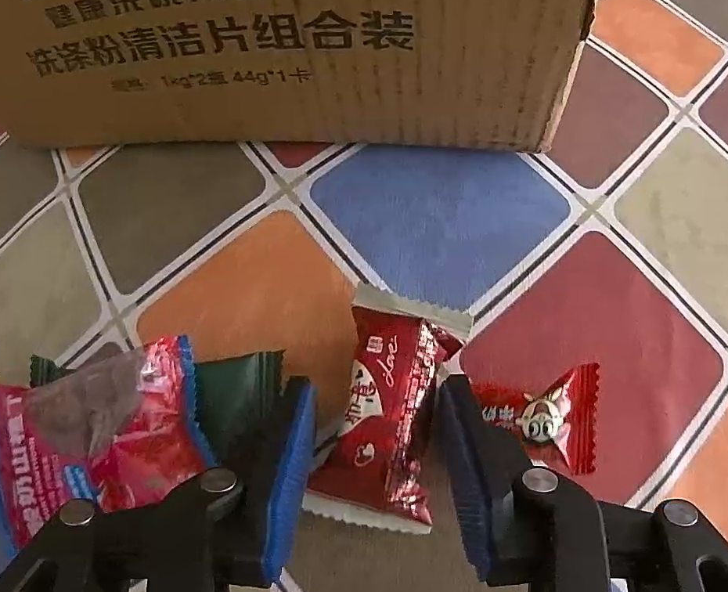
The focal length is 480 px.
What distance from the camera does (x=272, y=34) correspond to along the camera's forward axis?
0.374ft

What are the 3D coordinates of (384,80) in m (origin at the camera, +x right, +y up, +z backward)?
(0.006, 0.061, -0.127)

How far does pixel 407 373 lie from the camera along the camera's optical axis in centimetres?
11.7

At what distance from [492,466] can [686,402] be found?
0.081 m

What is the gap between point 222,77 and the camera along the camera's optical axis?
132 millimetres

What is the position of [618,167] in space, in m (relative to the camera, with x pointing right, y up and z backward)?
(0.091, 0.045, -0.151)

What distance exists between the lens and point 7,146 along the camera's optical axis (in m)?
0.193

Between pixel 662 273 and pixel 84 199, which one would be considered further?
pixel 84 199

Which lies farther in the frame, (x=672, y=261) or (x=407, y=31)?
(x=672, y=261)

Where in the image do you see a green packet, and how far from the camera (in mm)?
(238, 394), 127 mm

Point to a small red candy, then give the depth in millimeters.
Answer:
[547, 417], 114 millimeters

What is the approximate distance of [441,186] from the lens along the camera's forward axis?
155 mm

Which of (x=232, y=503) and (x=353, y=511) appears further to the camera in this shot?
(x=353, y=511)

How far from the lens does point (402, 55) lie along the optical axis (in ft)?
0.384

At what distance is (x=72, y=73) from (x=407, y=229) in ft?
0.421

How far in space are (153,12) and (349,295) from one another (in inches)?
3.99

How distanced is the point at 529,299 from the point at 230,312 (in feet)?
0.299

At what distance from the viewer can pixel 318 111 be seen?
0.144 m

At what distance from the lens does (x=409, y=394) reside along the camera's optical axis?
11.6 centimetres
